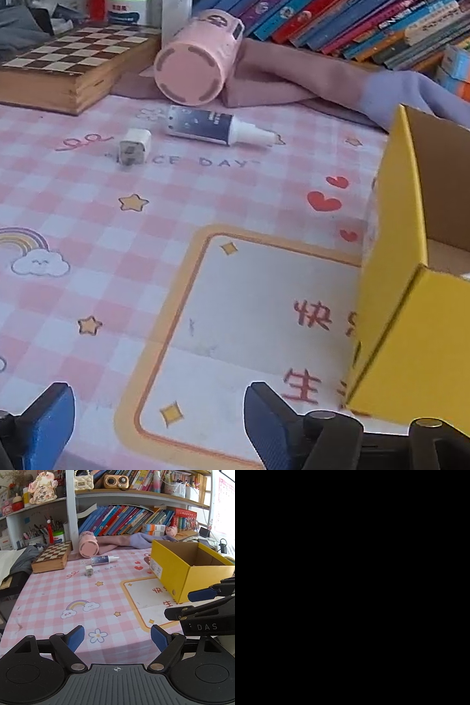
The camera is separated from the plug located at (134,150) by 18 inches.
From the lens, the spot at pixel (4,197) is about 16 inches away.
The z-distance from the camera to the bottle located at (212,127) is 20 inches.
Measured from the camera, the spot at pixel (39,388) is 10 inches away.
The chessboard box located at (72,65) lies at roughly 21 inches from the camera.
